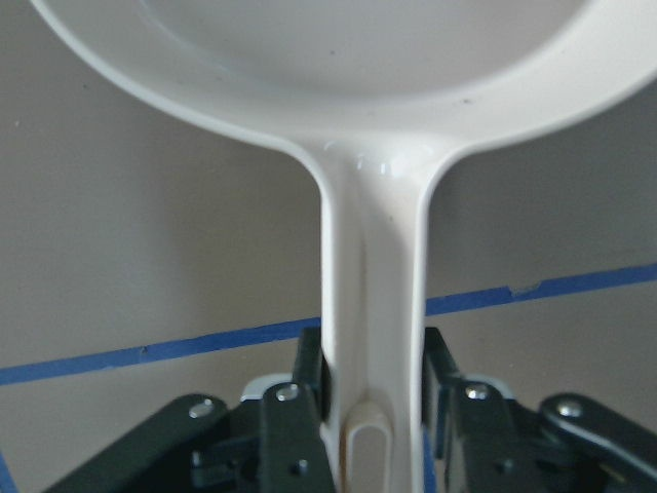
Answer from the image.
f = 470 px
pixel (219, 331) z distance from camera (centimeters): 23.3
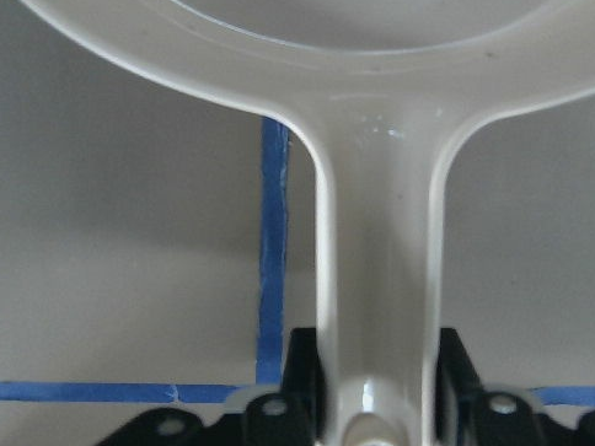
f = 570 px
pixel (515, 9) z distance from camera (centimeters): 17.2
